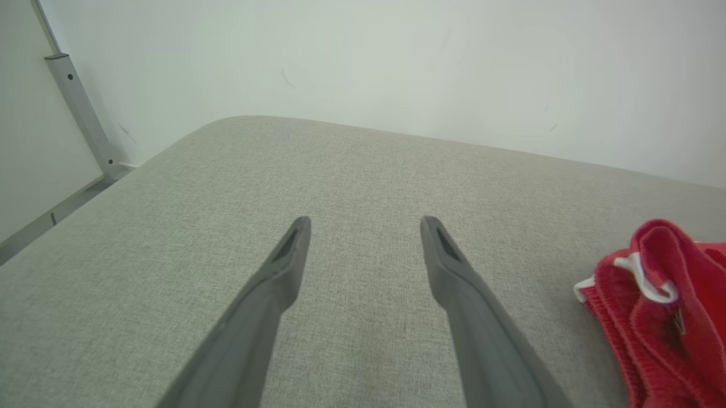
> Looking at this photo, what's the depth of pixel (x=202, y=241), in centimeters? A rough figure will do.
Close to 22 cm.
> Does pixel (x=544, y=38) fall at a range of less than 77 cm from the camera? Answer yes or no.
Yes
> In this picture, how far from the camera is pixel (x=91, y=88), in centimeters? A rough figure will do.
62 cm from the camera.
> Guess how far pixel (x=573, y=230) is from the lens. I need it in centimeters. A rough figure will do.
About 25 cm from the camera.
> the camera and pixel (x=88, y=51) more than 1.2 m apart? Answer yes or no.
No
